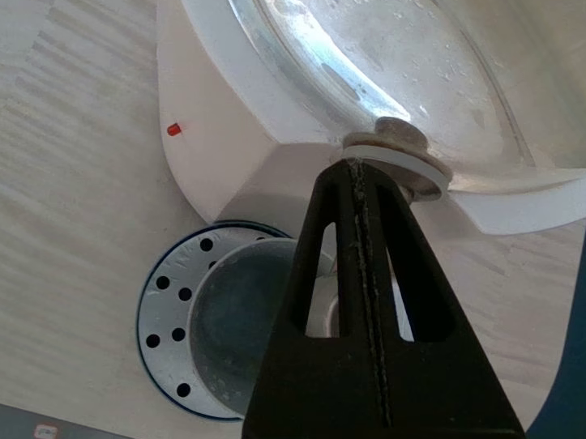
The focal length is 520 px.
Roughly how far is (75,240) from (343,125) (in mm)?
266

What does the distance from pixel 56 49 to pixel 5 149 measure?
0.079 metres

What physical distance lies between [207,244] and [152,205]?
0.219ft

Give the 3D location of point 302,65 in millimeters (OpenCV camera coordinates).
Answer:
(3, -42, 141)

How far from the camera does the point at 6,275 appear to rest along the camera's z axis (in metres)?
0.338

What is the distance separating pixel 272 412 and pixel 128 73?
13.68 inches

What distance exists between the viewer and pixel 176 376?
308 millimetres

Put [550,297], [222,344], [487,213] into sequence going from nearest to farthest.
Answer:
[487,213] → [222,344] → [550,297]

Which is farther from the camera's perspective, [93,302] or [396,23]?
[93,302]

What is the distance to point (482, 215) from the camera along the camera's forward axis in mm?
155

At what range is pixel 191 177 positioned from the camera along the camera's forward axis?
0.967 ft

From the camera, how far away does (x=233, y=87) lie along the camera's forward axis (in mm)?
136

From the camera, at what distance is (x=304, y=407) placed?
73 millimetres

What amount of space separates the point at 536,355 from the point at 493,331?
4.4cm

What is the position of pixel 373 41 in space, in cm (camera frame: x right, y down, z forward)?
(2.3, -5.1, 14.6)

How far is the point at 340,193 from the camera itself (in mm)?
116

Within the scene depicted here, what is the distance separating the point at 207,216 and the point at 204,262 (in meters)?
0.032

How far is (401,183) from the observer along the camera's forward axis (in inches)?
5.43

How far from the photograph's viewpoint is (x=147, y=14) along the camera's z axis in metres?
0.381

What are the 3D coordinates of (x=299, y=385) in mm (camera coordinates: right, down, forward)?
(1, 24, 76)

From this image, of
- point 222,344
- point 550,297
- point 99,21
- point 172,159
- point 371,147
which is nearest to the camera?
point 371,147

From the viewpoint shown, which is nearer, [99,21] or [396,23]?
[396,23]

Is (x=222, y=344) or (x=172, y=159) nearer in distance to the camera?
(x=222, y=344)
